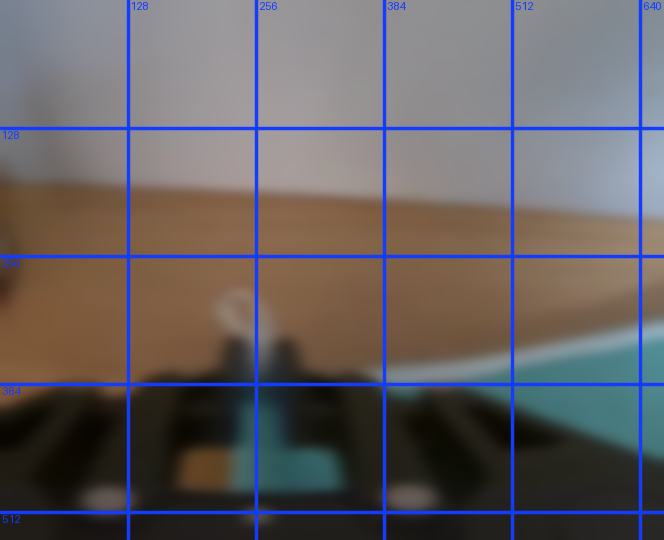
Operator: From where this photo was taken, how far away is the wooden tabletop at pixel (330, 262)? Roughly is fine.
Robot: About 7 inches from the camera.
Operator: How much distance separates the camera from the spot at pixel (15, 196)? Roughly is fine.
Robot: Roughly 7 inches.
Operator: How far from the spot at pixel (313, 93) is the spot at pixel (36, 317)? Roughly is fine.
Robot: About 5 inches, straight-line.
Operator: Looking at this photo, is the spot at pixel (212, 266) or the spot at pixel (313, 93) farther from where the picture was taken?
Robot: Looks like the spot at pixel (212, 266).
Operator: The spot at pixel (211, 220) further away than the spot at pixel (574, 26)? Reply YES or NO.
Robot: YES
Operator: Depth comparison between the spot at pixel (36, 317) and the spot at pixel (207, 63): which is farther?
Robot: The spot at pixel (36, 317) is more distant.
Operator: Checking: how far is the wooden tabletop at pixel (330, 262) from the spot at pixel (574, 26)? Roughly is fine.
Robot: It's about 5 inches.
